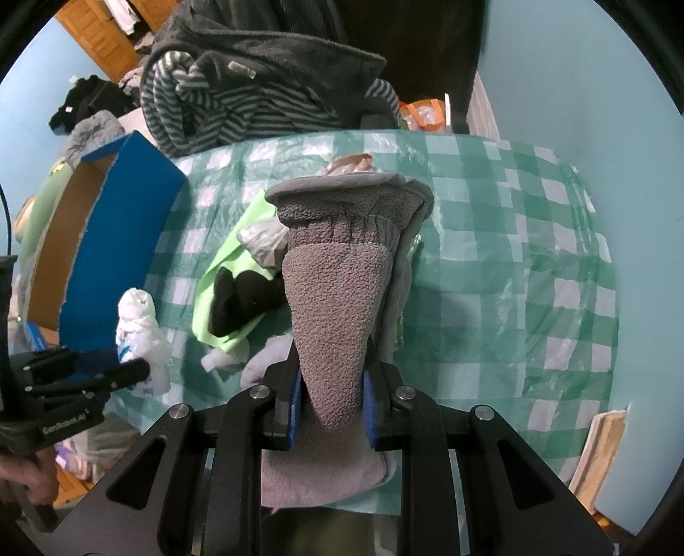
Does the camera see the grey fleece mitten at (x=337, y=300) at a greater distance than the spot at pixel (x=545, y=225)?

no

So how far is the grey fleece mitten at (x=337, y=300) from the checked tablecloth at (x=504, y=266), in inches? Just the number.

7.1

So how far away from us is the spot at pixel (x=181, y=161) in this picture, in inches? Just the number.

12.9

